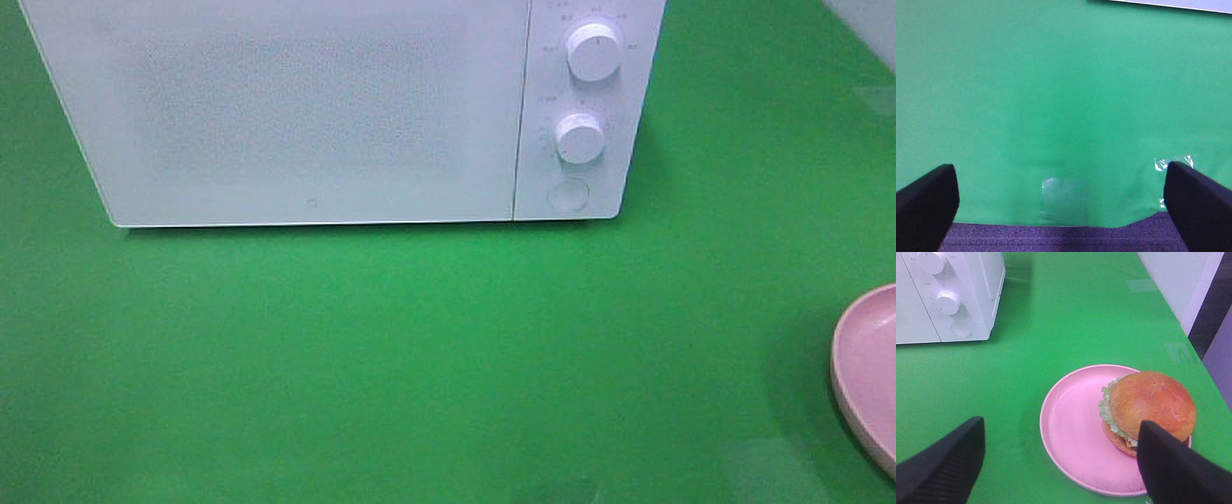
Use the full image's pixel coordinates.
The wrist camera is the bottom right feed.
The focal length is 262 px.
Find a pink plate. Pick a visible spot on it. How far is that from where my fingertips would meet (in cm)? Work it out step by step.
Where the fingertips would meet: at (1064, 436), depth ≈ 12.0 cm
Pink plate: at (1074, 430), depth ≈ 39.4 cm
Forward = object depth − fingertip depth = 39.4 − 12.0 = 27.4 cm
Right of the fingertips ≈ 1.5 cm
Down from the fingertips ≈ 6.2 cm
Distance = √(forward² + right² + down²) = √(27.4² + 1.5² + 6.2²) = 28.1 cm
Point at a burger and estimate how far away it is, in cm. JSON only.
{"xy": [1148, 406], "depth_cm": 31.2}
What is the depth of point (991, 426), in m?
0.41
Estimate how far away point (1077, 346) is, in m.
0.52
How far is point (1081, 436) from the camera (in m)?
0.39
